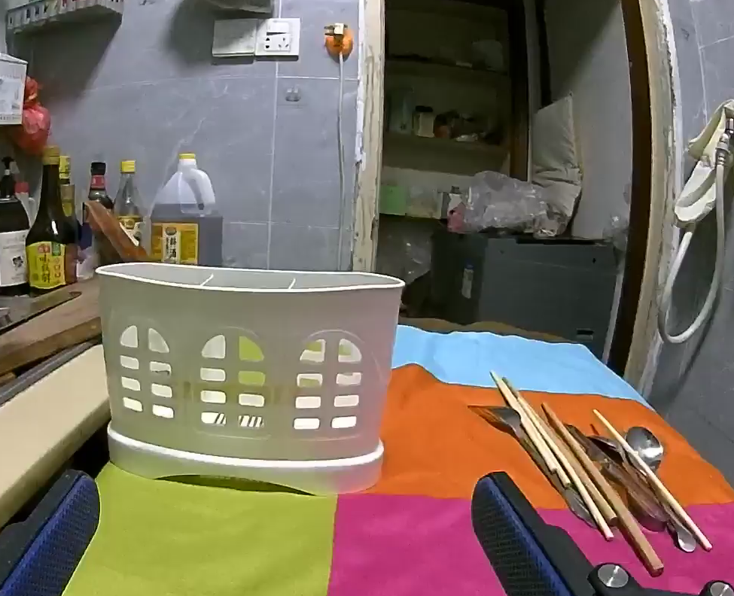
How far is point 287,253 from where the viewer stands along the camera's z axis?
0.886 m

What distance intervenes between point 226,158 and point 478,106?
1646mm

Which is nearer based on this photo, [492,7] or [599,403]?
[599,403]

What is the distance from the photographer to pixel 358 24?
2.658ft

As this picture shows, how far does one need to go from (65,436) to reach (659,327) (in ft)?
3.451

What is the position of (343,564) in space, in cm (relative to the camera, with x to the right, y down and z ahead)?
(-0.7, 12.9, 19.9)

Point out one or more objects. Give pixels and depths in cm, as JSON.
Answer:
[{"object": "white basket", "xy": [248, 379], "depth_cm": 24.4}]

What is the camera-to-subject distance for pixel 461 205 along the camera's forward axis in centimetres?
150.3

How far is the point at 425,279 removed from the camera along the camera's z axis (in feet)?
5.886

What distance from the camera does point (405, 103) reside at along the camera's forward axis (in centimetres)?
207.7

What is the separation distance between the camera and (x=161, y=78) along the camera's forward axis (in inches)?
31.42

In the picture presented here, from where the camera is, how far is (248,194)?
0.858 m

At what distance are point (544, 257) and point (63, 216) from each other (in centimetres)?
121.4

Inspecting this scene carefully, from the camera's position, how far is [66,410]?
300 mm

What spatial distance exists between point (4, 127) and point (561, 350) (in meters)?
1.086

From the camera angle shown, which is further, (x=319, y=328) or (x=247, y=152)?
(x=247, y=152)

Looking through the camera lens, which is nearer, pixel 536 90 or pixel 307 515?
pixel 307 515

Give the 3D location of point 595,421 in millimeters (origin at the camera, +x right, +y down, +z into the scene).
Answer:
(226, 111, 397)
